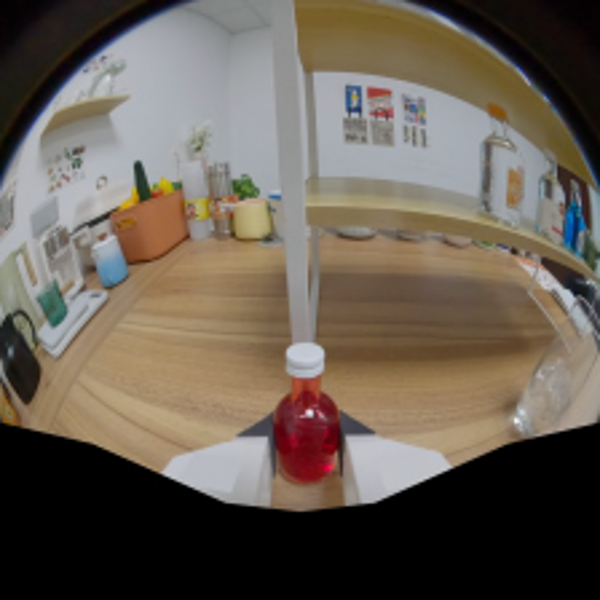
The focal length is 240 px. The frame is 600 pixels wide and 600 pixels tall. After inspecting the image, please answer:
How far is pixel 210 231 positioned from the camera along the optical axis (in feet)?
1.868

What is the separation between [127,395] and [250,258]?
33.5 centimetres

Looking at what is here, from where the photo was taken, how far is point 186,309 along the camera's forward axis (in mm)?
315

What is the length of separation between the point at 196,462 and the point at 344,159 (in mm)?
1931

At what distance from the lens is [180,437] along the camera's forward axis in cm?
15.6

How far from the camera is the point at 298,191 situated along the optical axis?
103 millimetres

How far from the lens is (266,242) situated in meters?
0.514

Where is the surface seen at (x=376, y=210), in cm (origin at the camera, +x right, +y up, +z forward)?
(3.8, 4.5, 10.6)

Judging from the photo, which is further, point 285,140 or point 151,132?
point 151,132

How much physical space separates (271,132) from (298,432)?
1.961 m

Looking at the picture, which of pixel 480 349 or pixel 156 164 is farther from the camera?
pixel 156 164

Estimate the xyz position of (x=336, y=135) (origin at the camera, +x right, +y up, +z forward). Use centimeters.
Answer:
(27.7, 128.2, 144.9)

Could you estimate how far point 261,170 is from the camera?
1.655 meters

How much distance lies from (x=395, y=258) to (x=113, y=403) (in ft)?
1.654

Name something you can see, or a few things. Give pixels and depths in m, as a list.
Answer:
- shelf (429, 215): 0.102 m
- orange pot (151, 226): 0.441 m
- wooden counter (403, 336): 0.252 m
- pale vertical post (301, 202): 0.105 m

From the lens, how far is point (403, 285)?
344 mm

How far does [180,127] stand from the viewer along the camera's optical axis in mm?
886

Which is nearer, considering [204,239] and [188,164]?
[188,164]
